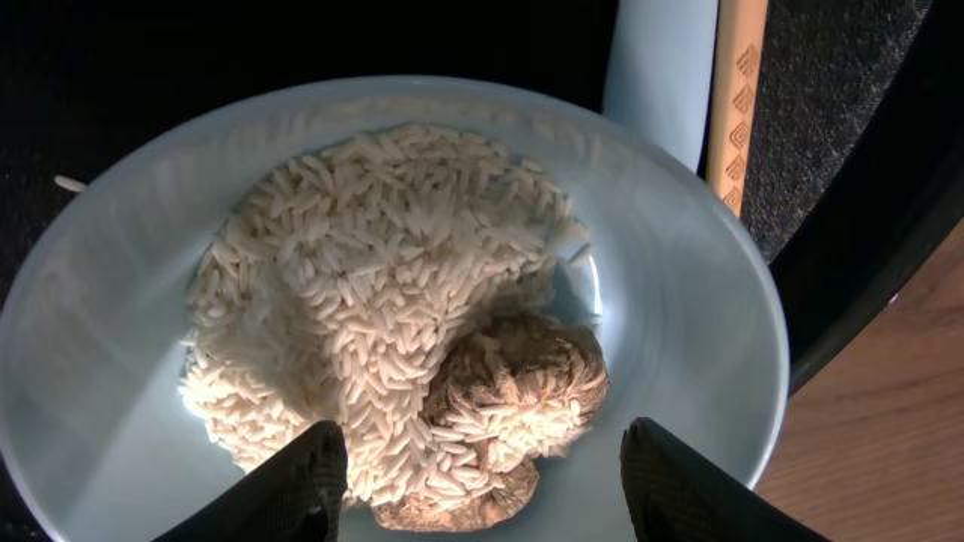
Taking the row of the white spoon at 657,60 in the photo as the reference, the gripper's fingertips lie below it.
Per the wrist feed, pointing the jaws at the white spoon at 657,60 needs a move up.
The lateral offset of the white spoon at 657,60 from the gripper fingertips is 0.033 m to the right.
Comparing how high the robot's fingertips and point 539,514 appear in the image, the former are higher.
